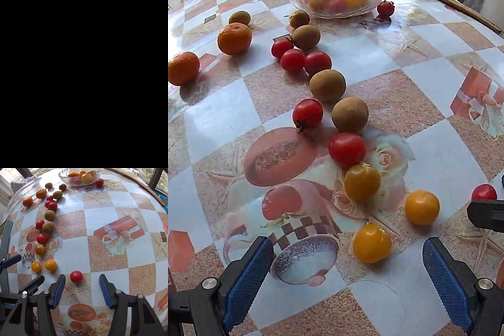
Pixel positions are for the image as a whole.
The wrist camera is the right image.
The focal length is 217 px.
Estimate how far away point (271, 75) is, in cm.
16.7
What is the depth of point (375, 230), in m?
0.116
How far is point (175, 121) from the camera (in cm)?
14.8
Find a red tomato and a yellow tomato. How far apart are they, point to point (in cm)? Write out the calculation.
Red tomato: at (385, 8), depth ≈ 19.8 cm
Yellow tomato: at (372, 243), depth ≈ 11.2 cm
Gap across the image ≈ 24.4 cm
Depth gap = 19.8 - 11.2 = 8.6 cm
Straight-line distance = √(gap across the image² + depth gap²) = √(24.4² + 8.6²) = 25.9 cm
